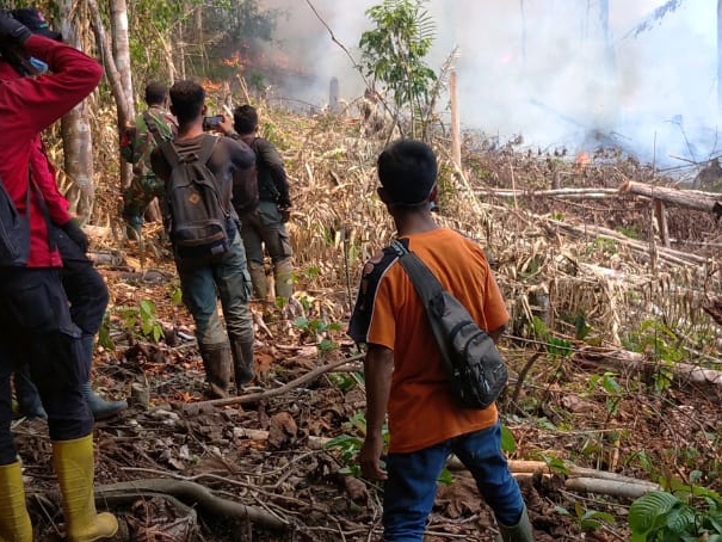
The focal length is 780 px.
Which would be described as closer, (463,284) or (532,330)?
(463,284)

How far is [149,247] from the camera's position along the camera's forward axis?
7.91 meters

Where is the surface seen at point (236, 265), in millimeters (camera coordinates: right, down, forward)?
(-688, -33, 4380)

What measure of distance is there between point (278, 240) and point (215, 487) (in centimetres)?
327

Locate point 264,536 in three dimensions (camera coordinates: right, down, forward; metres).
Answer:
(-0.38, 1.04, 3.15)

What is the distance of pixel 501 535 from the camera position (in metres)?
2.61

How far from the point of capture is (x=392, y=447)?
2386 millimetres

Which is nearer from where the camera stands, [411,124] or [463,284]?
[463,284]

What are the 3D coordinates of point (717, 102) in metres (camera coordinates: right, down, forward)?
(11.89, -5.62, 25.07)

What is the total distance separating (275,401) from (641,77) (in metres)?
28.1

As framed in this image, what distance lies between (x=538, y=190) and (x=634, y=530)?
848cm

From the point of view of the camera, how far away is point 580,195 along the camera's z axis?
9769 mm

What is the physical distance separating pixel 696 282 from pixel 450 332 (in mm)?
4473

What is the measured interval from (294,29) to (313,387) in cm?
2774

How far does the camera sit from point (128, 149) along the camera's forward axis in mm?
6210

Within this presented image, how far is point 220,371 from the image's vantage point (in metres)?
4.43

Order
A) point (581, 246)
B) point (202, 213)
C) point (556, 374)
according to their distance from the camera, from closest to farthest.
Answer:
point (202, 213) → point (556, 374) → point (581, 246)

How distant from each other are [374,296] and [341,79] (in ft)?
92.5

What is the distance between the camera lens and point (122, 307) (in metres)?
6.04

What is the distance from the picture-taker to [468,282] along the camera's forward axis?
242cm

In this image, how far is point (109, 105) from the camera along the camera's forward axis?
926 cm

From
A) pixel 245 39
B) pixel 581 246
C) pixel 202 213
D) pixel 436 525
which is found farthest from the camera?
pixel 245 39
